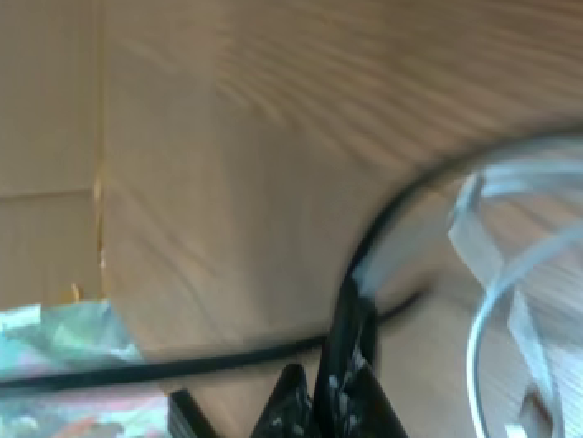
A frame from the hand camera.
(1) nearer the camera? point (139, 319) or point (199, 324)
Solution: point (199, 324)
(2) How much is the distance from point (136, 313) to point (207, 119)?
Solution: about 0.403 meters
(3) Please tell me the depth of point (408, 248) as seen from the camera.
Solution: about 0.330 meters
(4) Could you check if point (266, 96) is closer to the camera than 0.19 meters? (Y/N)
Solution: N
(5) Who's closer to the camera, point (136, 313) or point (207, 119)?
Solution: point (207, 119)
